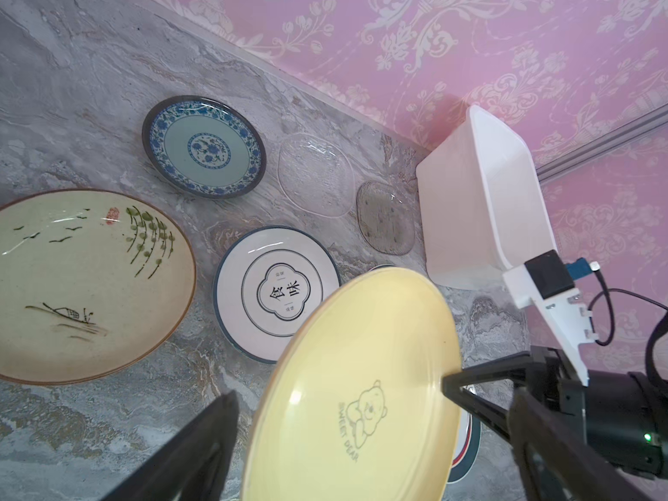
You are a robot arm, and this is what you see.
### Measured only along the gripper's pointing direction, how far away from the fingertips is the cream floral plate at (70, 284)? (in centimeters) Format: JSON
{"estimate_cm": 17.9}

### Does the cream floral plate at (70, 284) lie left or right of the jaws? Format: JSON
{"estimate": "left"}

